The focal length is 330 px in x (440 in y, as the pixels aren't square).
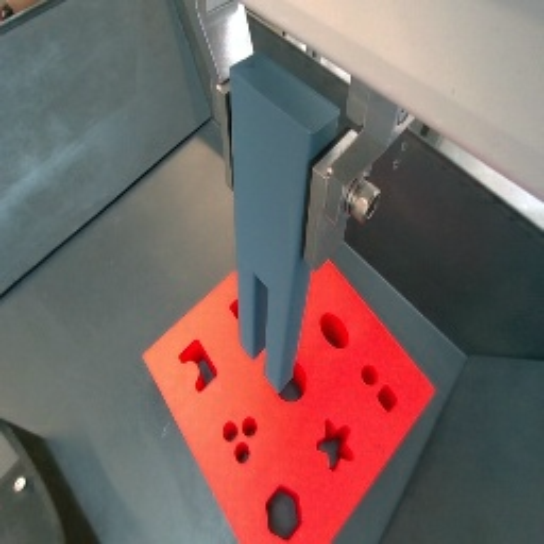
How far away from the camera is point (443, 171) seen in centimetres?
36.9

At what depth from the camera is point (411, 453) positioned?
379 millimetres

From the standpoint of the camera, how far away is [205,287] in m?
0.459

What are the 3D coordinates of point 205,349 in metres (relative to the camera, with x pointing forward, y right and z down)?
(0.372, -0.068, 0.065)

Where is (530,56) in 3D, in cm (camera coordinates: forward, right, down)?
(5.6, 4.5, -2.7)

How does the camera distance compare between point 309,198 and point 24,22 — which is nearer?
point 309,198

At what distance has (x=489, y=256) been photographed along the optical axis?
36.5cm

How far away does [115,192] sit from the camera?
51.2 cm

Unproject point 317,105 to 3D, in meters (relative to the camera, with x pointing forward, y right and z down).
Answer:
(0.109, 0.017, -0.041)

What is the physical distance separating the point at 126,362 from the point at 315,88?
36.0 centimetres

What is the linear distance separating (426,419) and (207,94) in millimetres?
507

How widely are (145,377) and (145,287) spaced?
0.316 feet

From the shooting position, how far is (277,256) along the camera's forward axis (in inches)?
5.91

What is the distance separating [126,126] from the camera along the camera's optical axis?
516 mm

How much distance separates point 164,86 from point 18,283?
313 mm

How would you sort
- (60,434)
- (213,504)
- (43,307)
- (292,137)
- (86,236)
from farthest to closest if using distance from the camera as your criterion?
1. (86,236)
2. (43,307)
3. (60,434)
4. (213,504)
5. (292,137)

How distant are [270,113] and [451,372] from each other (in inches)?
16.07

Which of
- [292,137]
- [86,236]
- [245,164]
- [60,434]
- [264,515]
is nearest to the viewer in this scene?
[292,137]

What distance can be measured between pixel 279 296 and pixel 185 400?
226mm

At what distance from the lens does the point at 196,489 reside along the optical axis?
36.1cm

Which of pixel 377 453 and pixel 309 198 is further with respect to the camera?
pixel 377 453

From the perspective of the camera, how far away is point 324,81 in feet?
1.387

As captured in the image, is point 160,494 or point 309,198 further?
point 160,494
